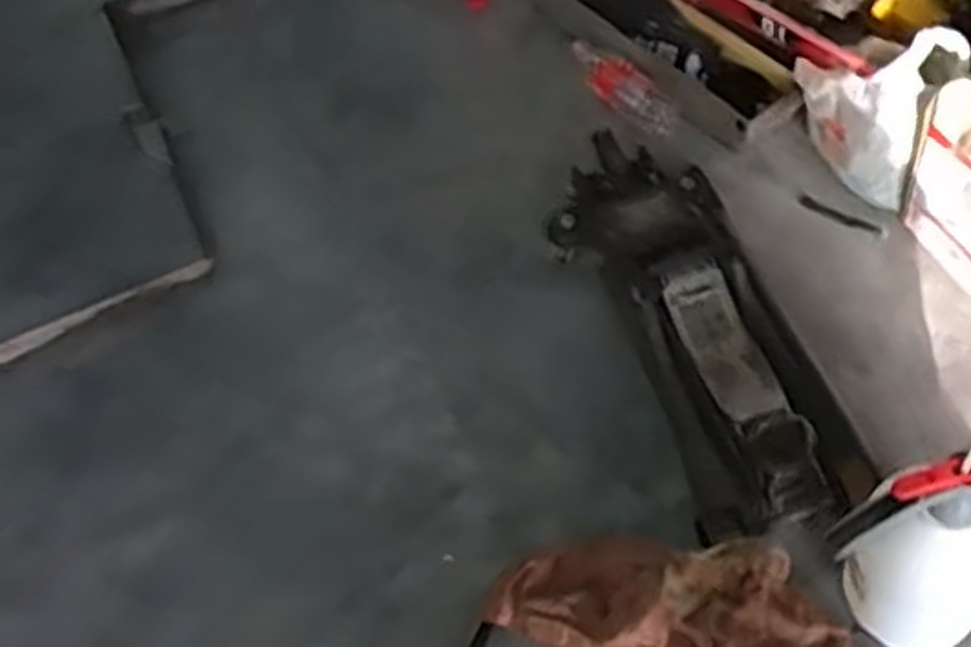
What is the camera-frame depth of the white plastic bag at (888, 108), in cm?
134.1
